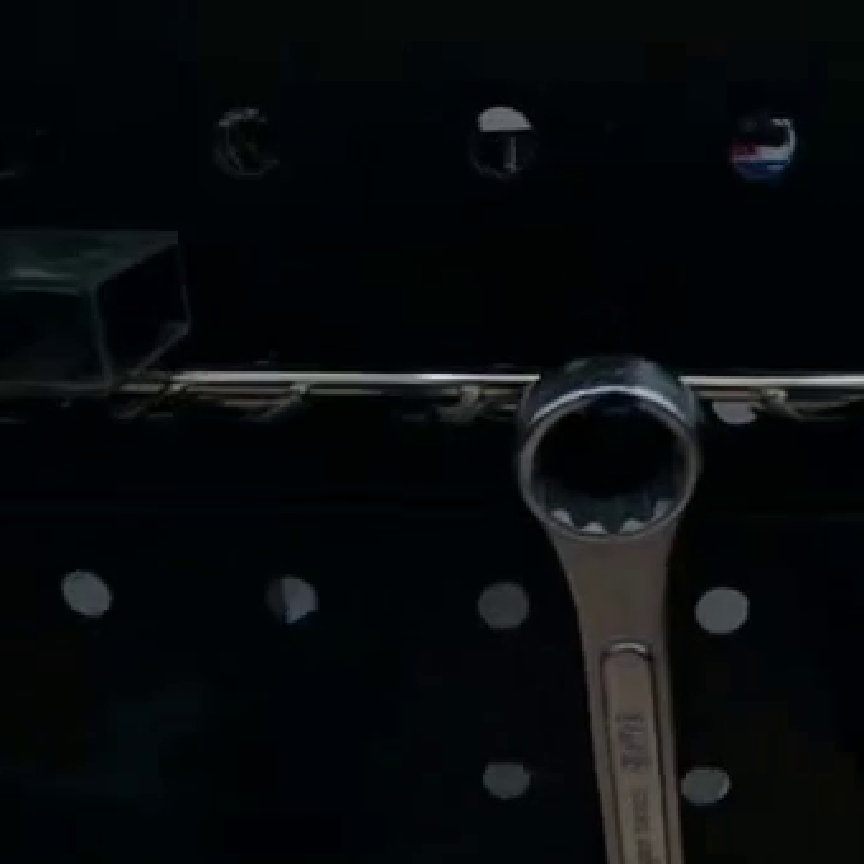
Operator question: is the pale hook rail located at 827,382 to the gripper's left in this view?
=> Nope.
Teleop check: in the wrist view, should I jog up or down to line up with the pale hook rail located at 827,382, and how far?
=> Up: 30mm.
What's the camera depth reading for the pale hook rail located at 827,382?
=> 97mm.
